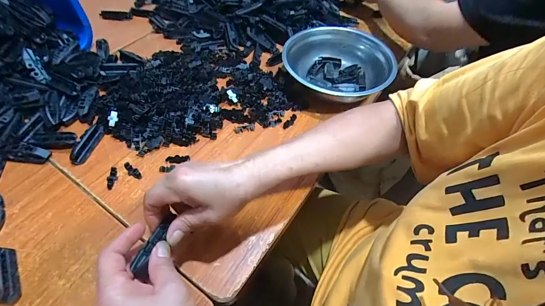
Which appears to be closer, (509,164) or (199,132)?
(509,164)

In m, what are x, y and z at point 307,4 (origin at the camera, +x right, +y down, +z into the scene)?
(0.077, -0.331, 0.619)

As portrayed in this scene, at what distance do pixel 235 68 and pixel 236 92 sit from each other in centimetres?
6.9

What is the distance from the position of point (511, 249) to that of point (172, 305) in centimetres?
25.8

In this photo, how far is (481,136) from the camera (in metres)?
0.250

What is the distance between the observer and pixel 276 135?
18.75 inches

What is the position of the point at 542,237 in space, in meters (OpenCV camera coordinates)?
(0.172, 0.054, 0.178)

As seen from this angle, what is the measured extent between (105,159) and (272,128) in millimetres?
269

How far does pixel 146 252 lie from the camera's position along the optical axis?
0.292 m

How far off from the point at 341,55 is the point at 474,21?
0.226m

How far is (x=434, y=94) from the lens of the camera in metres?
0.303

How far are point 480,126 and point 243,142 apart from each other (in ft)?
1.036

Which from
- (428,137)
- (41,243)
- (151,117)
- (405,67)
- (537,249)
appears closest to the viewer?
(537,249)

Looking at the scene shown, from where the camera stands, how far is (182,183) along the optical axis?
279mm

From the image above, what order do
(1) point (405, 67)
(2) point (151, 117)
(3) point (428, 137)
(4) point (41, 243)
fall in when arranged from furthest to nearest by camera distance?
(1) point (405, 67), (2) point (151, 117), (4) point (41, 243), (3) point (428, 137)

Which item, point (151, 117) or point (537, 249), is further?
point (151, 117)

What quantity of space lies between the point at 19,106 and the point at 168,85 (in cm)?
23.7

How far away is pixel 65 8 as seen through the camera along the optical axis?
559 mm

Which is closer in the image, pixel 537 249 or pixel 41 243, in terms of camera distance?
pixel 537 249

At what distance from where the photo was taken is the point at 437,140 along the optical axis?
0.971 feet

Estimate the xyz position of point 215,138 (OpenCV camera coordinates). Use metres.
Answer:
(-0.094, -0.023, 0.462)

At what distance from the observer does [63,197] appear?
0.391 metres

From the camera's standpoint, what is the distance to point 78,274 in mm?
332
